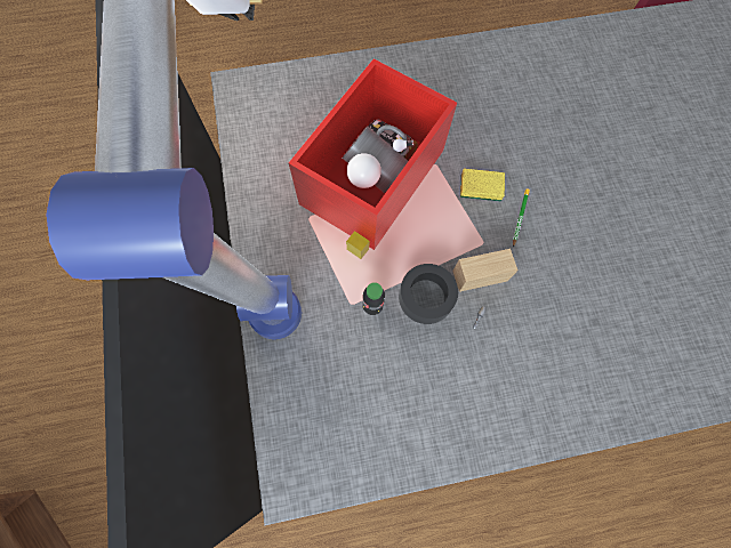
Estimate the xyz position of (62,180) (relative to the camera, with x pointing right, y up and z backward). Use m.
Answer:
(-0.213, 0.065, -0.335)

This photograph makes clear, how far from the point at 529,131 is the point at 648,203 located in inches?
12.32

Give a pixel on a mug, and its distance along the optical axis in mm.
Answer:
(380, 153), 956 mm

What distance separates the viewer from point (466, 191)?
105.4 cm

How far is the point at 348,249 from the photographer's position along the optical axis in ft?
3.35

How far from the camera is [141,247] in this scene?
329 mm

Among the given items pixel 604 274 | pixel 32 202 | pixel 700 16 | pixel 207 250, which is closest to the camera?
pixel 207 250

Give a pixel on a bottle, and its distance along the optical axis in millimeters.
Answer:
(374, 299), 902 millimeters

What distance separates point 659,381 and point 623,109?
65.6cm

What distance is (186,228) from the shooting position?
33.9cm

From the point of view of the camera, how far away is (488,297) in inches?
39.45

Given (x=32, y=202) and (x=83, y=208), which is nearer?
(x=83, y=208)

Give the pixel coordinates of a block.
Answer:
[484,270]

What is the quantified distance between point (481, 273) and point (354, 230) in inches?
10.79

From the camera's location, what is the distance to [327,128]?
94.8 cm

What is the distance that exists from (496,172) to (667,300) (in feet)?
1.48

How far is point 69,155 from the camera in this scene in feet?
6.30

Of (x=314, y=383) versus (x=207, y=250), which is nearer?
(x=207, y=250)

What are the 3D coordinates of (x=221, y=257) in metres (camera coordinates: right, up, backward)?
(-0.144, 0.016, -0.475)

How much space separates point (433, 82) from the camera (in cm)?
118.2
